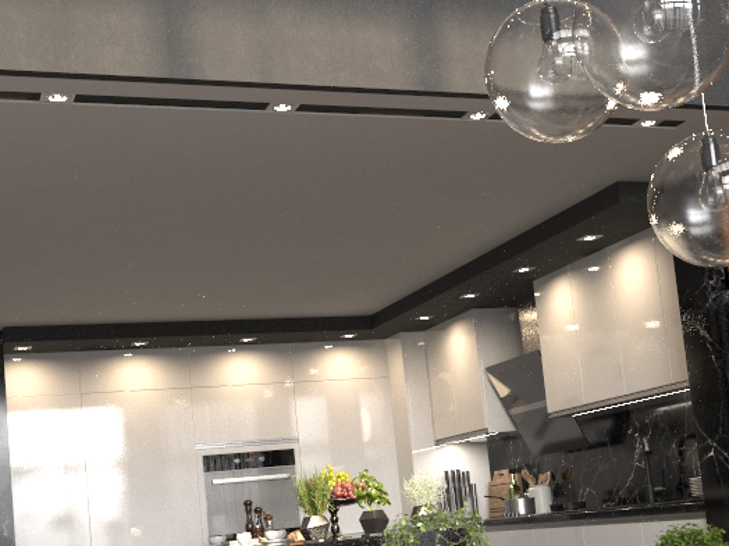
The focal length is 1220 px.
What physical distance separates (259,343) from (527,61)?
6891mm

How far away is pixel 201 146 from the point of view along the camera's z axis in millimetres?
4568

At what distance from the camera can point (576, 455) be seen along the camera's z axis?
762 centimetres

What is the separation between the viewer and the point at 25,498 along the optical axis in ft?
26.2

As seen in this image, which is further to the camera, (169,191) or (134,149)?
(169,191)

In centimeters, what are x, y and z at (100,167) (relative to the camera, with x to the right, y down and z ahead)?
(-99, -39, 471)

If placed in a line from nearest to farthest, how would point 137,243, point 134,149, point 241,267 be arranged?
point 134,149
point 137,243
point 241,267

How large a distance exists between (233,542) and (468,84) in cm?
335

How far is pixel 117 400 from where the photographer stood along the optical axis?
8.31m

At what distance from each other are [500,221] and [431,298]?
1.51m

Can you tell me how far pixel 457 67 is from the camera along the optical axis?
4.25 metres

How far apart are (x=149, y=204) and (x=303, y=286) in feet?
7.11

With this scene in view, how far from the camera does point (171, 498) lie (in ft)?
27.2

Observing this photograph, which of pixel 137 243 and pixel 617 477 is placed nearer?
pixel 137 243

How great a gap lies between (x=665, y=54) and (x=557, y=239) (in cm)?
456

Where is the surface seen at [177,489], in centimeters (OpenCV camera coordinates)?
(-127, 148, 830)

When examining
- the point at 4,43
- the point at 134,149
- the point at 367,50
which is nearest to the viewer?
the point at 4,43

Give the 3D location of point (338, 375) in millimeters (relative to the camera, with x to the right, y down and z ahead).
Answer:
(-185, 754, 8880)

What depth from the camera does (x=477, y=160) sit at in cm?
505

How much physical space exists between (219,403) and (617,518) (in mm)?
3385

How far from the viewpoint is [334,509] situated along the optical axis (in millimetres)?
5894

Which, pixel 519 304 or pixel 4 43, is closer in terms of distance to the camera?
pixel 4 43

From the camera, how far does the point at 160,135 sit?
441 cm
